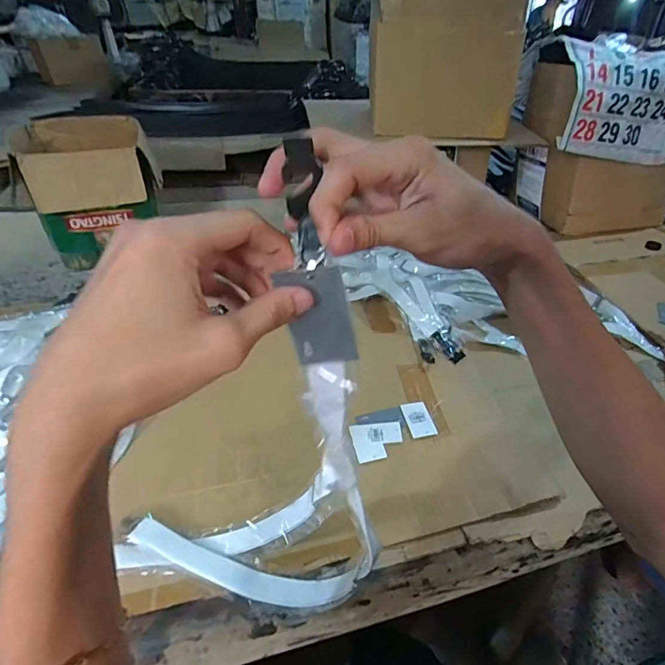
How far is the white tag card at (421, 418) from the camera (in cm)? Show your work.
Opposite edges: (411, 402), (426, 437)
True span ≈ 5.8 cm
Apparent span = √((426 - 411)² + (437 - 402)²) = 38 px
Focal length ≈ 450 px
Depth = focal length × true span / apparent span = 450 × 5.8 / 38 = 68.7 cm
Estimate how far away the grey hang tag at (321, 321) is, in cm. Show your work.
Opposite edges: (301, 269), (321, 364)
True span ≈ 5.6 cm
Apparent span = √((321 - 301)² + (364 - 269)²) = 97 px
Depth = focal length × true span / apparent span = 450 × 5.6 / 97 = 26.0 cm
